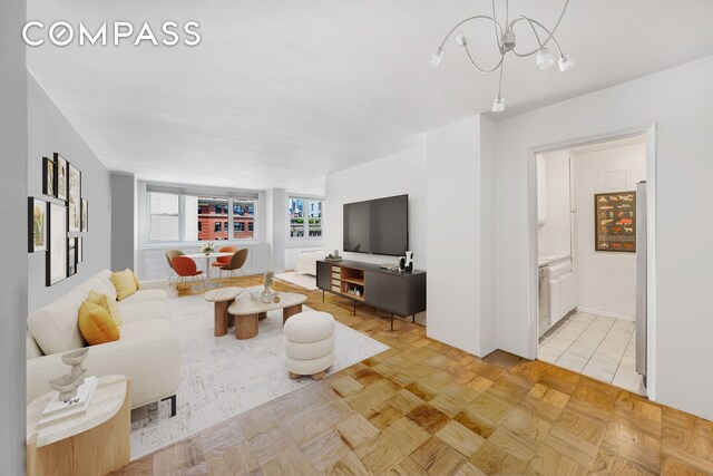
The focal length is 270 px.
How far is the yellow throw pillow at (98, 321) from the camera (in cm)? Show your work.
Edges: (90, 301), (90, 346)
Real span ≈ 31.7 cm
Span in the image = 346 - 301 = 45 px
Depth = focal length * real span / span in the image = 270 * 31.7 / 45 = 190.2 cm
